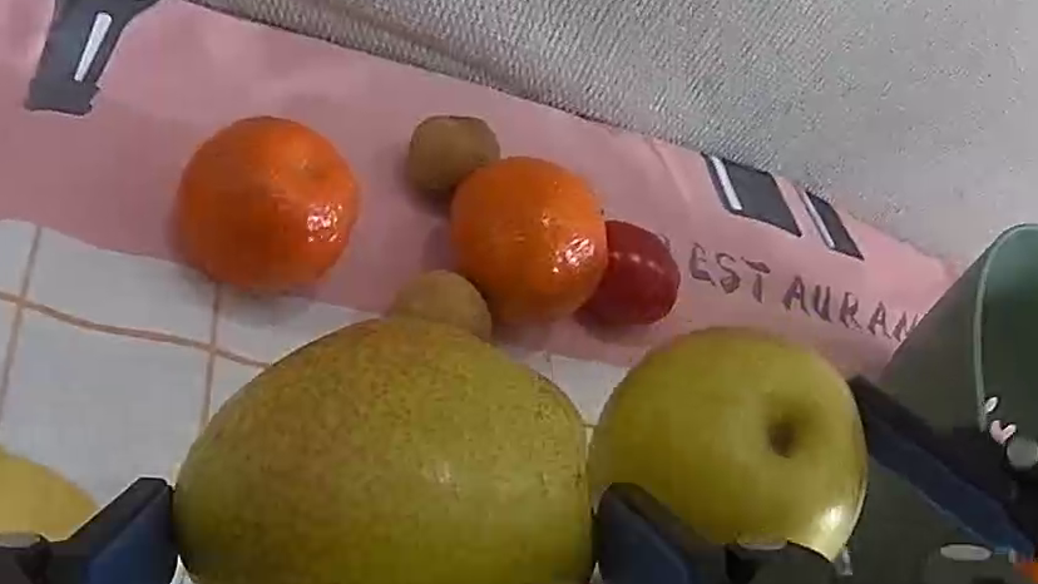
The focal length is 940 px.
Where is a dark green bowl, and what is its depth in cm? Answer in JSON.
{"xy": [1032, 344], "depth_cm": 31.2}
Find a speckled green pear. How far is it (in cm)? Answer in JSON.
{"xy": [384, 506], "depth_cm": 11.4}
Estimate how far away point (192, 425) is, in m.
0.210
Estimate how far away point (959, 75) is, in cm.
35.3
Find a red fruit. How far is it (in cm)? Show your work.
Position in the image: (632, 272)
Edges: (619, 332), (651, 232)
Apparent span = sqrt((651 - 619)^2 + (332 - 232)^2) = 105 px
Physical span ≈ 3.1 cm
Depth = focal length * physical span / apparent span = 940 * 3.1 / 105 = 27.8 cm
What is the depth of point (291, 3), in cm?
31.3
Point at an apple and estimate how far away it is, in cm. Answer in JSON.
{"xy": [730, 435], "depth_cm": 16.3}
